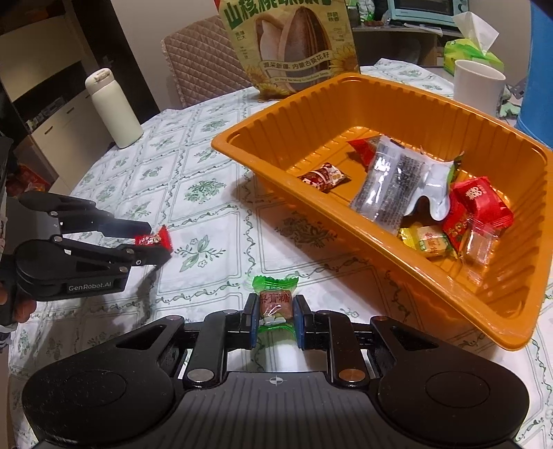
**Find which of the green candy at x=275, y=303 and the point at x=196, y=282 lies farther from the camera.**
The point at x=196, y=282

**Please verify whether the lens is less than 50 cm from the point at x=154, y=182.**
Yes

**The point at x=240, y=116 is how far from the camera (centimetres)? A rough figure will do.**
~40 cm

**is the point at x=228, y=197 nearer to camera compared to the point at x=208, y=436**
No

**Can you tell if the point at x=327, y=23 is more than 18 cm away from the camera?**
Yes

